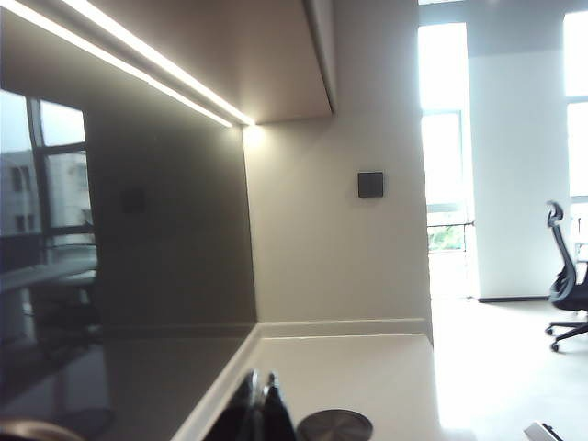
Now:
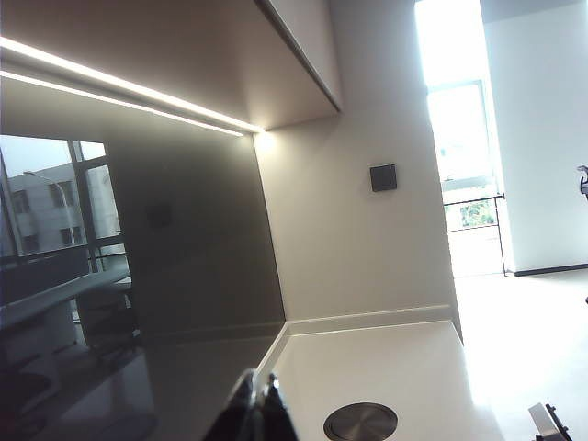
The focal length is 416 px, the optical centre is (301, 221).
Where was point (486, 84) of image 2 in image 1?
[465, 114]
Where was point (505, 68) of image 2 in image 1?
[484, 101]
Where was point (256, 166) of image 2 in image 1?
[242, 160]
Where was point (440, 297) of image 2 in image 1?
[416, 311]
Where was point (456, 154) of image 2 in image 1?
[431, 179]
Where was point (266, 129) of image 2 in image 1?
[257, 122]
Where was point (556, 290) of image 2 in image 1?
[516, 319]
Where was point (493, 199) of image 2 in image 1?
[463, 226]
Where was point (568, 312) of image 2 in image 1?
[527, 341]
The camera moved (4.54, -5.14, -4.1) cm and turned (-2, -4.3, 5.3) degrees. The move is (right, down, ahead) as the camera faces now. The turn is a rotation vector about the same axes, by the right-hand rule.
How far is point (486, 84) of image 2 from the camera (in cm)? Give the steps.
Same point in image 1: (465, 114)
Lens distortion: small
With the camera's turn undone = (465, 114) rotated by (2, 4.3, -5.3) degrees = (492, 78)
Parallax in x = 492 - 486 = 6 px, too small to triangulate
Depth by eye ≈ 402.4 cm
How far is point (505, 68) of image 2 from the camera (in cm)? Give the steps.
Same point in image 1: (484, 101)
Lens distortion: small
With the camera's turn undone = (484, 101) rotated by (2, 4.3, -5.3) degrees = (512, 62)
Parallax in x = 512 - 505 = 7 px, too small to triangulate
Depth by eye ≈ 392.9 cm
